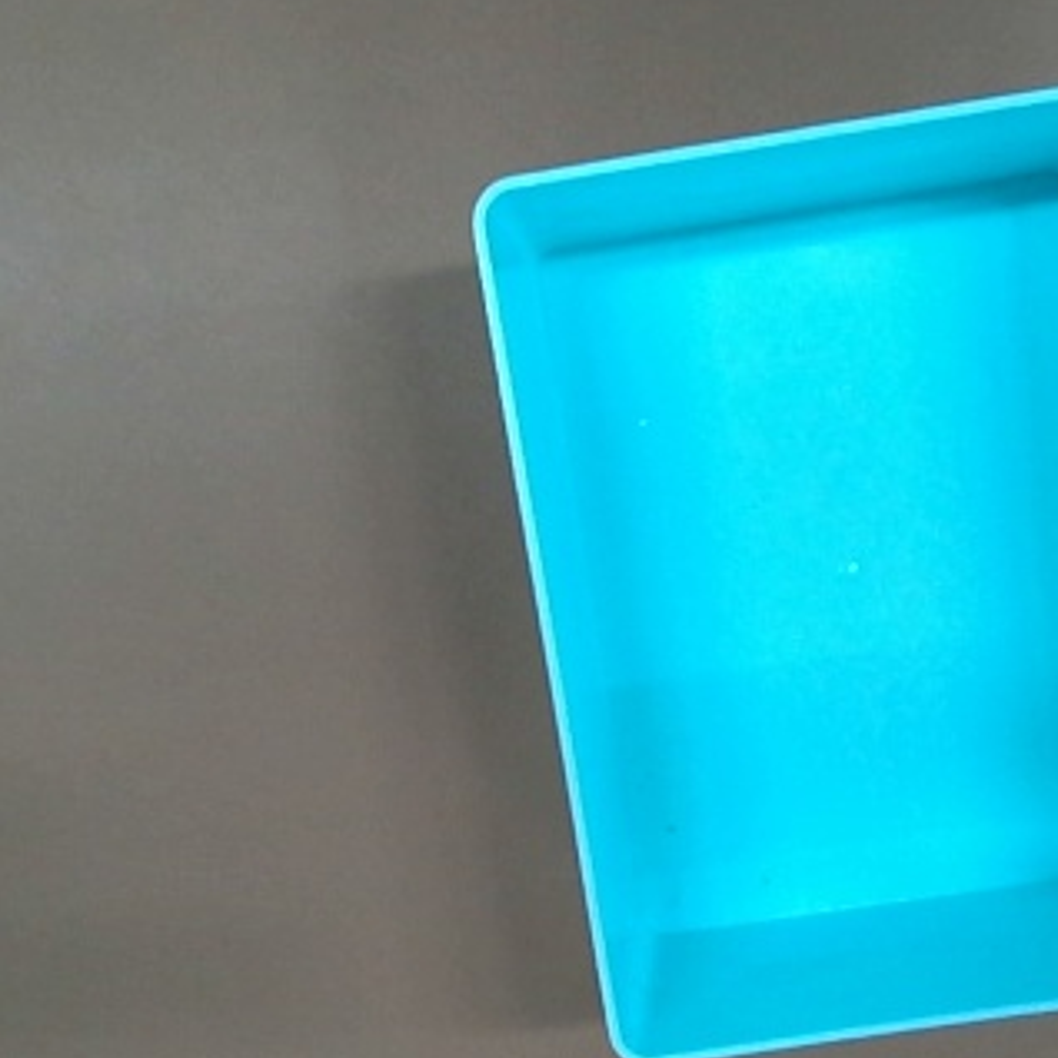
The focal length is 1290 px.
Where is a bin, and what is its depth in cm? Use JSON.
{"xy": [883, 567], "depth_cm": 54.5}
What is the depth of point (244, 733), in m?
0.56
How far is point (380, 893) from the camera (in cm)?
57.0
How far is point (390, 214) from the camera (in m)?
0.52
